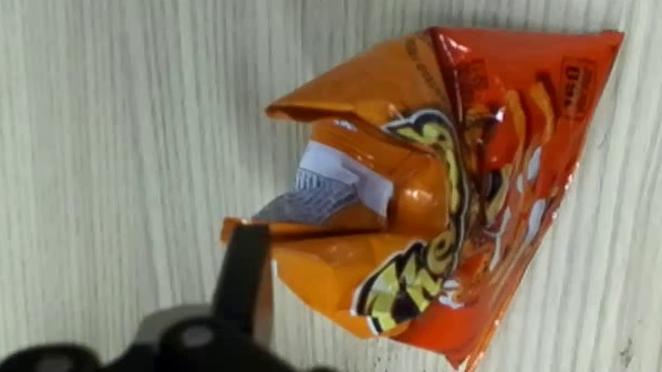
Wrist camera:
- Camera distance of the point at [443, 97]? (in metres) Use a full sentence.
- The point at [443, 97] appears at a camera distance of 0.201 m.
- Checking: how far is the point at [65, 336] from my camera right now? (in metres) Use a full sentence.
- Relative to the camera, the point at [65, 336] sits at a depth of 0.277 m.
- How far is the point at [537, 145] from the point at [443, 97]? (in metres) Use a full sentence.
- The point at [443, 97] lies at a distance from the point at [537, 145] of about 0.037 m.
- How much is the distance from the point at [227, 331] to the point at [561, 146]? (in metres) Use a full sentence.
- The point at [227, 331] and the point at [561, 146] sit about 0.144 m from each other.
